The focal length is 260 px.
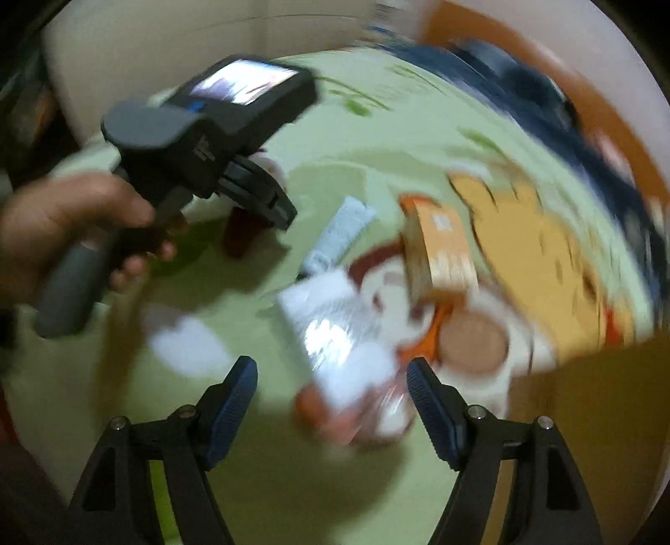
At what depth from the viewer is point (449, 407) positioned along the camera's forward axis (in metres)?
0.080

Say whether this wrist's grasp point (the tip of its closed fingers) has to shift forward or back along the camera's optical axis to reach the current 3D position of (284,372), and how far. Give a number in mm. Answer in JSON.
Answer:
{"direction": "forward", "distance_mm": 52}

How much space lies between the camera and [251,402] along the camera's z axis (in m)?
0.169

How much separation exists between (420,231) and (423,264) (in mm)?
28

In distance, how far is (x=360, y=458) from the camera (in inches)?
6.17

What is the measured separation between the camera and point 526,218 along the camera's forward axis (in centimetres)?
28.9

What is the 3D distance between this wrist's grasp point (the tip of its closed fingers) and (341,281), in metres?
0.075

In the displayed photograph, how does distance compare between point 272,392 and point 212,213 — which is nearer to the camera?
point 272,392

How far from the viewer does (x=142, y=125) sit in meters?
0.072

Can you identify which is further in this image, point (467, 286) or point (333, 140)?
point (333, 140)

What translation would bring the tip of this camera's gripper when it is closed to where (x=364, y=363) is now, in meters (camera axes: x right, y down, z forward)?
(0.022, 0.014, 0.041)

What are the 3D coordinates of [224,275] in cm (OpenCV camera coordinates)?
(-9.2, -1.2, 21.1)

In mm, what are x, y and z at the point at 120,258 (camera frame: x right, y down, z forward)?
(-107, -16, 99)

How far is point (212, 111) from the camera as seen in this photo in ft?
0.329

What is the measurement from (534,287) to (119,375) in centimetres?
43.7

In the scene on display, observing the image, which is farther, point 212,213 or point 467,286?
point 212,213

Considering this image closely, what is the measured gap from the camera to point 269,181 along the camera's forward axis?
12.7 centimetres

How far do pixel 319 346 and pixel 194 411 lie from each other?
0.104 m

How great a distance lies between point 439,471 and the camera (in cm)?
15.3

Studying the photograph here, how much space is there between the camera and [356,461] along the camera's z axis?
0.155 metres

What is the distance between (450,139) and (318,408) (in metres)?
0.440

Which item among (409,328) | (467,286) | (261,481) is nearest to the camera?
(261,481)

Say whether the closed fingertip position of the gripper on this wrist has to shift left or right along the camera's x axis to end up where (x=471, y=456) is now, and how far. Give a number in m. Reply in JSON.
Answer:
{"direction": "right", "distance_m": 0.040}

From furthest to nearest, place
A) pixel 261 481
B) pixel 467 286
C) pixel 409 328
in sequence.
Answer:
pixel 409 328 > pixel 467 286 > pixel 261 481

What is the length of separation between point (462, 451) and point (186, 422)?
0.091m

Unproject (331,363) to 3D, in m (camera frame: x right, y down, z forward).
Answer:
(0.001, 0.049, 0.167)

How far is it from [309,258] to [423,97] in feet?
1.686
